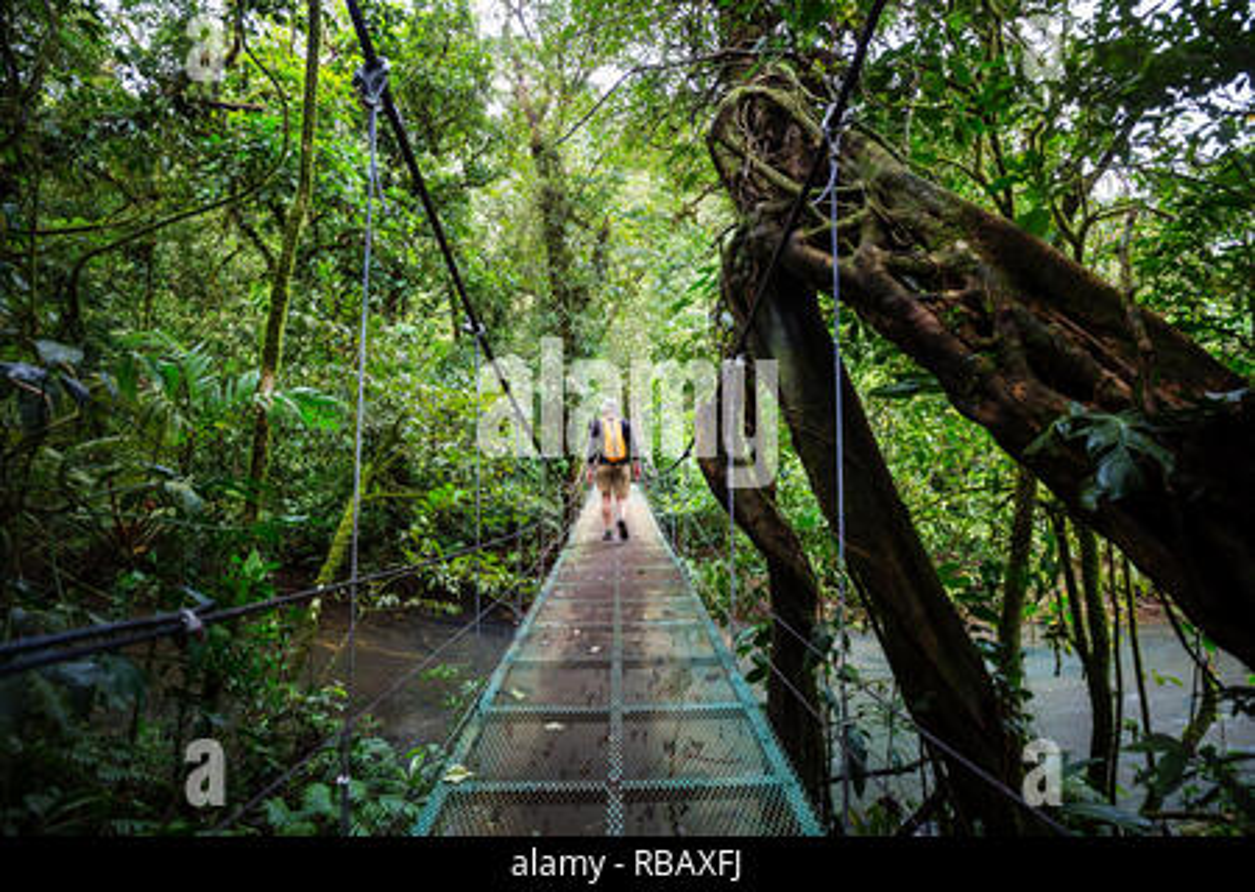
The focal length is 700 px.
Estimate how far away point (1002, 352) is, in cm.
287.6
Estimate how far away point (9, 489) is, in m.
2.338
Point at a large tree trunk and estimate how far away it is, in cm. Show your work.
Location: (885, 550)
Edge pixels: (740, 238), (1013, 829)
Size in the image = sqrt((1013 - 740)^2 + (829 - 238)^2) = 651 px
Physical size ≈ 330.5 cm
Depth = focal length * physical size / size in the image = 700 * 330.5 / 651 = 355.4 cm
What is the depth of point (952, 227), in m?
3.243
